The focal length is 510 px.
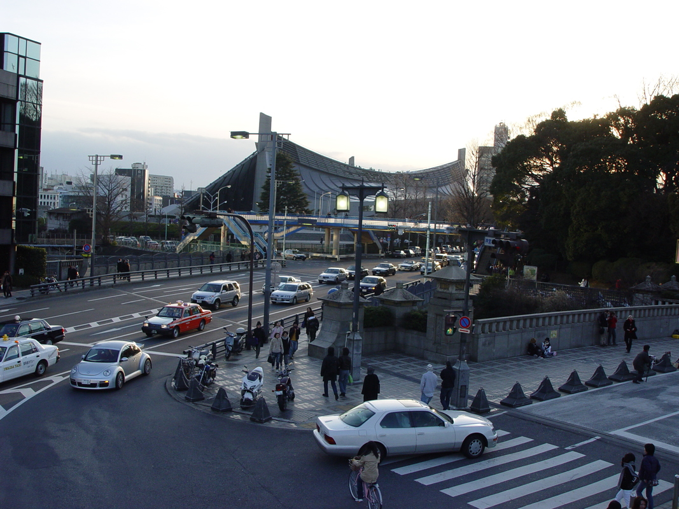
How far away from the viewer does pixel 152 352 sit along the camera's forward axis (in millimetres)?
20797

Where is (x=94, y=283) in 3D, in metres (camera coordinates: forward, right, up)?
(35.97, -17.15, -2.03)

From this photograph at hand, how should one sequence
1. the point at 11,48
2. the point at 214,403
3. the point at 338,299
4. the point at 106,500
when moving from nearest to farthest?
the point at 106,500 → the point at 214,403 → the point at 338,299 → the point at 11,48

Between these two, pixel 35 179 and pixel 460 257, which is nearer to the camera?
pixel 35 179

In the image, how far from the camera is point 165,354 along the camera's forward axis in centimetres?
2048

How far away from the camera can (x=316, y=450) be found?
10.9 meters

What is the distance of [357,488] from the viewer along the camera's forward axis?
8.29 m

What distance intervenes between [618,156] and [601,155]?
1126mm

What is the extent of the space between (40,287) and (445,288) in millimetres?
26028

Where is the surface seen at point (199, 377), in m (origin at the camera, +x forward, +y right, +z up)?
(15.34, -4.18, -3.68)

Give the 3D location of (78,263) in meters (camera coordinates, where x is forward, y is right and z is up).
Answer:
(39.94, -20.28, -0.67)

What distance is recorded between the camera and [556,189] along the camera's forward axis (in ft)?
133

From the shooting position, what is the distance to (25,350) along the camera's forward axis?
1633 centimetres

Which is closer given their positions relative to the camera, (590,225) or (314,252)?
(590,225)

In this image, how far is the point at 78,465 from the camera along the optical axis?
9711mm

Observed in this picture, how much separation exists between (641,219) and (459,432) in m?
31.0

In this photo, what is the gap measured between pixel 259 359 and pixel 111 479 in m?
10.8

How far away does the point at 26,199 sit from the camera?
120 feet

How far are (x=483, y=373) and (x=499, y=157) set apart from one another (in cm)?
3290

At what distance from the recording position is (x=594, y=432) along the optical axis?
1198cm

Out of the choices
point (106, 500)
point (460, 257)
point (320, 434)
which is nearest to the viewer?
point (106, 500)

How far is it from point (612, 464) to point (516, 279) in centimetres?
2081
